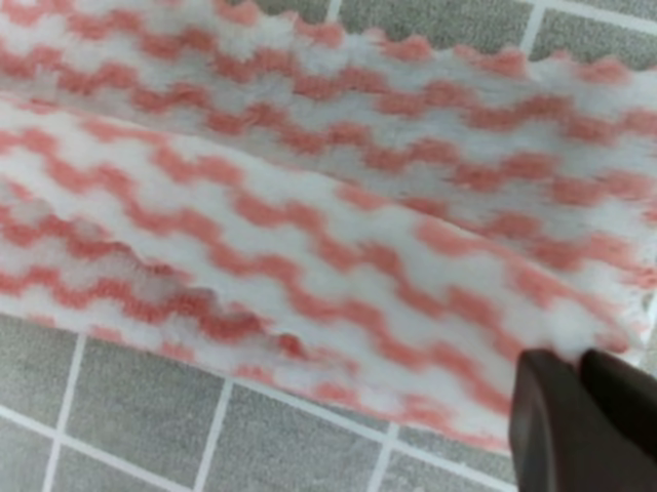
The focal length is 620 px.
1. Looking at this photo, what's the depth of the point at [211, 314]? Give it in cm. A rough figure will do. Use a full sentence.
The point at [211, 314] sits 16 centimeters from the camera.
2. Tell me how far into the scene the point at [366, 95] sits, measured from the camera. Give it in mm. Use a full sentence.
The distance between the lens and the point at [366, 95] is 158 millimeters.
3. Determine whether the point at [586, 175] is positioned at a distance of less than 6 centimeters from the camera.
No.
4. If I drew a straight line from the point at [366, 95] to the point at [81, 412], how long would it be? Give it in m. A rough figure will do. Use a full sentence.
A straight line from the point at [366, 95] to the point at [81, 412] would be 0.13 meters long.
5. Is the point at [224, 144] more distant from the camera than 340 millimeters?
No.
